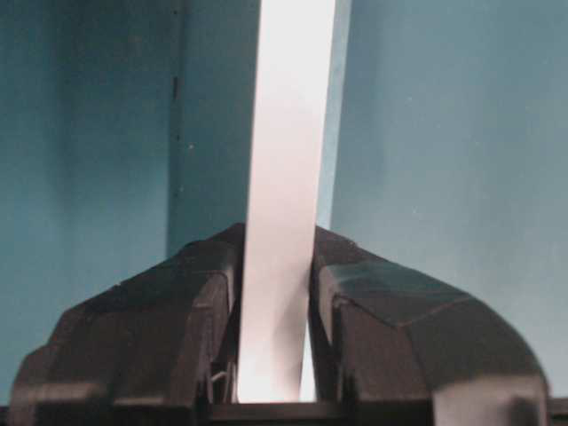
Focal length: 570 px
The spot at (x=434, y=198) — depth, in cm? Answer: 18.7 cm
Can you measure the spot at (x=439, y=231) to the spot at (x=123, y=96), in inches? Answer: 4.4 in
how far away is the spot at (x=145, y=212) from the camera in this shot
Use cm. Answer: 18.4 cm
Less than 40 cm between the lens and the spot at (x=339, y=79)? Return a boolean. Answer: True
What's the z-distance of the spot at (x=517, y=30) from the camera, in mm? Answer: 174 mm
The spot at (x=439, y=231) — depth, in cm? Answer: 18.9 cm
